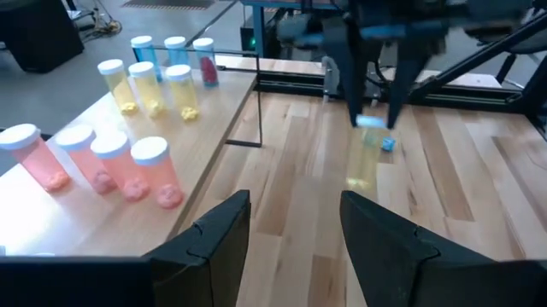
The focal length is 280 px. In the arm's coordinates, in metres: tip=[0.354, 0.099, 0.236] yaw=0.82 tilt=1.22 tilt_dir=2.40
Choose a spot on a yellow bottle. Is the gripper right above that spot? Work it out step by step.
Yellow bottle: pixel (111, 67)
Where the gripper would land: below the image
Gap right in the image: about -0.196 m
Gap up in the image: about 0.231 m
Image right, in the arm's axes = (cos(yaw), sin(yaw)) = (cos(0.82), sin(0.82)) = (0.682, 0.731)
Image up, in the arm's axes = (-sin(yaw), cos(yaw)) = (-0.731, 0.682)
Move = gap right * image right + gap up * image up = -0.196 * (0.682, 0.731) + 0.231 * (-0.731, 0.682) = (-0.303, 0.014) m
Target = tip + move = (0.354, 0.099) + (-0.303, 0.014) = (0.051, 0.113) m
Distance to move = sqrt((-0.303)^2 + 0.014^2) = 0.303 m
Lined up (within 0.02 m)? 0.303 >= 0.02, so no
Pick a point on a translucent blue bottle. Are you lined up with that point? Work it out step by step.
Translucent blue bottle: pixel (141, 42)
Where the gripper would land: below the image
Gap right in the image: about -0.192 m
Gap up in the image: about 0.313 m
Image right, in the arm's axes = (cos(yaw), sin(yaw)) = (cos(0.82), sin(0.82)) = (0.682, 0.731)
Image up, in the arm's axes = (-sin(yaw), cos(yaw)) = (-0.731, 0.682)
Move = gap right * image right + gap up * image up = -0.192 * (0.682, 0.731) + 0.313 * (-0.731, 0.682) = (-0.360, 0.073) m
Target = tip + move = (0.354, 0.099) + (-0.360, 0.073) = (-0.006, 0.172) m
Distance to move = sqrt((-0.360)^2 + 0.073^2) = 0.367 m
Lined up (within 0.02 m)? 0.367 >= 0.02, so no
